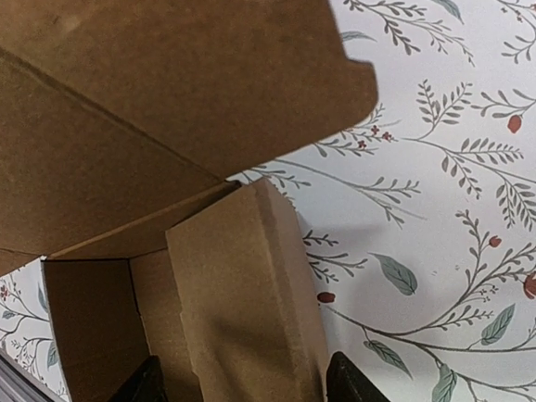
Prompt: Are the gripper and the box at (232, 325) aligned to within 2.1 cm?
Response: Yes.

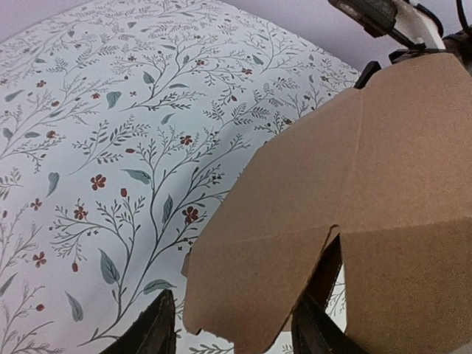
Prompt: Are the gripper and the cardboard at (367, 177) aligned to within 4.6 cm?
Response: No.

